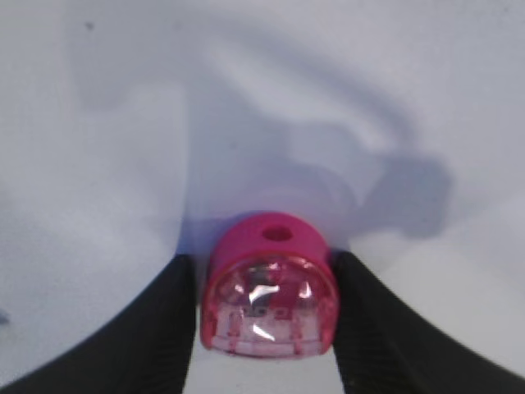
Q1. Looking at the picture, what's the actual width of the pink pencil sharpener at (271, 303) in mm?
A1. 34 millimeters

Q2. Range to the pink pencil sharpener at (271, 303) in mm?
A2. 105 millimeters

